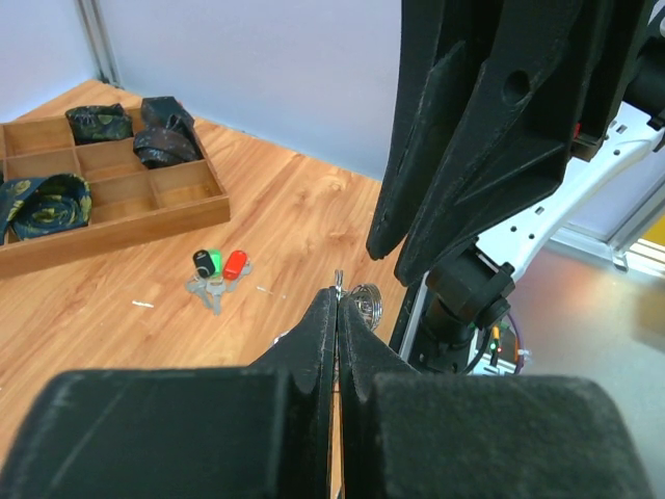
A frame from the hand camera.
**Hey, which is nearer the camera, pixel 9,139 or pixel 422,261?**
Pixel 422,261.

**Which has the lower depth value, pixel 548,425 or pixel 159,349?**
Pixel 548,425.

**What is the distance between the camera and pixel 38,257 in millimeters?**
483mm.

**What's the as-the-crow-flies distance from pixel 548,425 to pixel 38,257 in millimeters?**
589mm.

